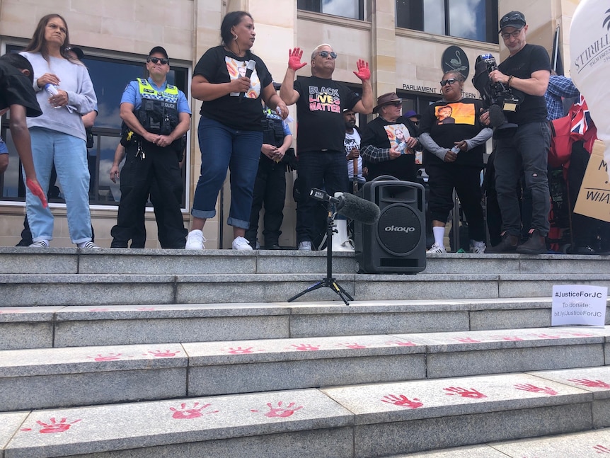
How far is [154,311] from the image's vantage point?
118 inches

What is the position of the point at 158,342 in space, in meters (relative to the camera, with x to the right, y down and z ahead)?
(-0.86, 0.67, 3.00)

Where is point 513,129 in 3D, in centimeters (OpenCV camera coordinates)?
(207, -98, 507)

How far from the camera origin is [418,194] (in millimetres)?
4504

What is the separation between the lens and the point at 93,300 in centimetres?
333

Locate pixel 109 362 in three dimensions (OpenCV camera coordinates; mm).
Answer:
(-959, 652, 2498)

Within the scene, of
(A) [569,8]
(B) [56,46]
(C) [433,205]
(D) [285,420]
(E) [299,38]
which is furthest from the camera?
(E) [299,38]

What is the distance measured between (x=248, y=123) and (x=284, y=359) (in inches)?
92.4

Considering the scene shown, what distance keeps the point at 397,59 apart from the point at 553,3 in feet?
9.60

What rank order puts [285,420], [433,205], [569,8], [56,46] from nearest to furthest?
[285,420] → [56,46] → [433,205] → [569,8]

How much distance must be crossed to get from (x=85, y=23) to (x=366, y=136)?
4512mm

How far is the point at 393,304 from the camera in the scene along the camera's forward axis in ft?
11.9

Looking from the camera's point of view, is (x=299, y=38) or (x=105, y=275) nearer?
(x=105, y=275)

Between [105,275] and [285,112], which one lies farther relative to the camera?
[285,112]

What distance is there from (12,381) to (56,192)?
468 cm

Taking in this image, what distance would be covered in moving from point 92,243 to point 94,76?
435 cm

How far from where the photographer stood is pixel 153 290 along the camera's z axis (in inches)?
136

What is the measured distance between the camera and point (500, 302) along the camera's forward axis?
12.4 ft

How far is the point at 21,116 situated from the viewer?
3.19m

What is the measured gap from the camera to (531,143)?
4.90 meters

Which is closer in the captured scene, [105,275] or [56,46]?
[105,275]

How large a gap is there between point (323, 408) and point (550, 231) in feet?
15.6

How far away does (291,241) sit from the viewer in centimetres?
727
